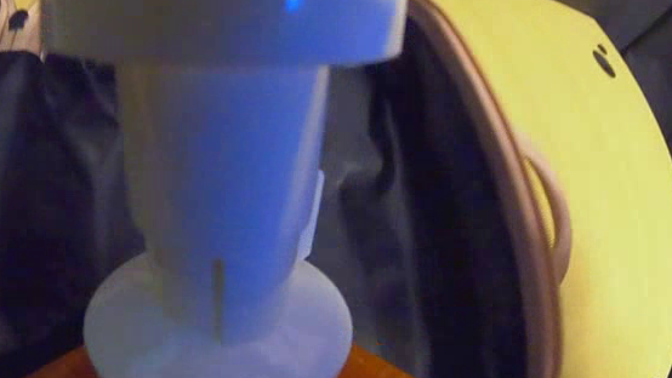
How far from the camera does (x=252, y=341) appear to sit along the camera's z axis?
0.235 feet

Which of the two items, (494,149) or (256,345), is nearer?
(256,345)

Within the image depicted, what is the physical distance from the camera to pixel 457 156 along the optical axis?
0.20m

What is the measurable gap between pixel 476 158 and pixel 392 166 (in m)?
0.05

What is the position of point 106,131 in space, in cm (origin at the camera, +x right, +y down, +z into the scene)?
(-10.8, -3.0, 16.2)

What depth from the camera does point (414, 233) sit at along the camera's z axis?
20.9cm

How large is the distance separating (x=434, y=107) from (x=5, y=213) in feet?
0.69

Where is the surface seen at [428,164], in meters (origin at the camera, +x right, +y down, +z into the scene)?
(0.052, -0.014, 0.213)

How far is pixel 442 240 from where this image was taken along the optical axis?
7.93 inches

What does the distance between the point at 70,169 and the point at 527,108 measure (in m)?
0.41

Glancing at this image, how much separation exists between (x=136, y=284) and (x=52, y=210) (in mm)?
78

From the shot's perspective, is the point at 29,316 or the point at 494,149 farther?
the point at 494,149

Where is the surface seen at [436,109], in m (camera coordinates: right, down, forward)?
(0.057, -0.048, 0.211)

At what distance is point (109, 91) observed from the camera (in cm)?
16.8

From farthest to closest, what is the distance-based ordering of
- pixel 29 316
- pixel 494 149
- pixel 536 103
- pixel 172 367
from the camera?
1. pixel 536 103
2. pixel 494 149
3. pixel 29 316
4. pixel 172 367

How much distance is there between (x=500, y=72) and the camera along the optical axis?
0.38 m

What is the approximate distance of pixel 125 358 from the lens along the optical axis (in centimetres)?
6.5

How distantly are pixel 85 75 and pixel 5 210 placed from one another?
0.10m

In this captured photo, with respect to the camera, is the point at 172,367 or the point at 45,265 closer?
the point at 172,367

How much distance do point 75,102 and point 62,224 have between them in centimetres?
7.1

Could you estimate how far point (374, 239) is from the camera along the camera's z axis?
0.20 metres

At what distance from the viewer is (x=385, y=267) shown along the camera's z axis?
0.20 m

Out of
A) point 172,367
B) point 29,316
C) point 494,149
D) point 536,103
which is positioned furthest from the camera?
point 536,103
